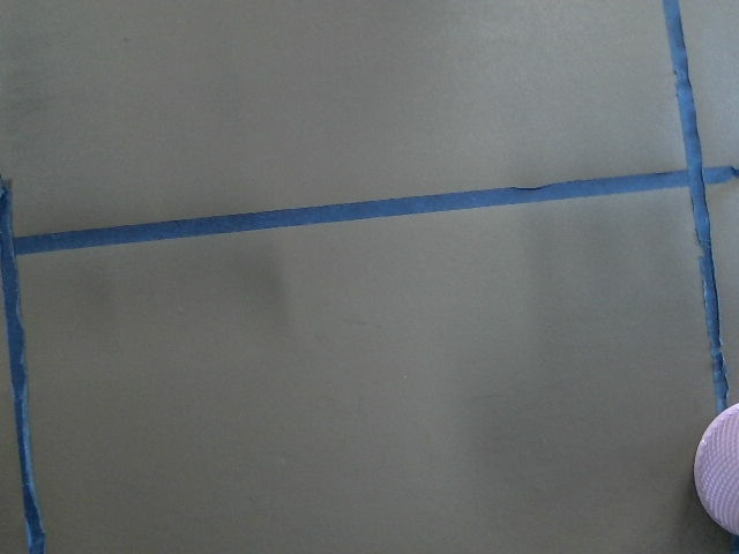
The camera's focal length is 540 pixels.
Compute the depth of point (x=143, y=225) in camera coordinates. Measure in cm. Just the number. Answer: 30.5
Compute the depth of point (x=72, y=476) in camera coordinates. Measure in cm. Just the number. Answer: 30.0
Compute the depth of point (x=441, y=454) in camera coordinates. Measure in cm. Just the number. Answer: 30.9
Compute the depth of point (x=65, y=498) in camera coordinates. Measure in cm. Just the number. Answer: 29.9
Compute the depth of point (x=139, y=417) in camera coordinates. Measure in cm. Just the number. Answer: 30.2
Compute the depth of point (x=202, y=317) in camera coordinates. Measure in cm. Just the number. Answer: 30.6
